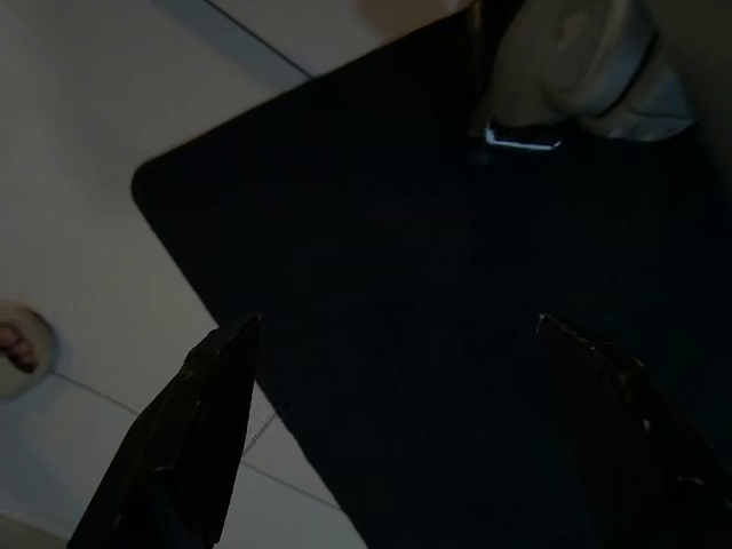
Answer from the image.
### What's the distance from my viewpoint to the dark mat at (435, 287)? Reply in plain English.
The estimated depth of the dark mat at (435, 287) from the camera is 19.9 inches.

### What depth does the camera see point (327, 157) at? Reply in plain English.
Along the camera's viewing axis, point (327, 157) is 18.3 inches out.

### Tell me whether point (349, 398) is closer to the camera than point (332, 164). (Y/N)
N

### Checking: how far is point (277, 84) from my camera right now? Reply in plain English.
Point (277, 84) appears at a camera distance of 17.9 inches.

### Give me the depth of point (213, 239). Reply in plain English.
Along the camera's viewing axis, point (213, 239) is 19.4 inches out.

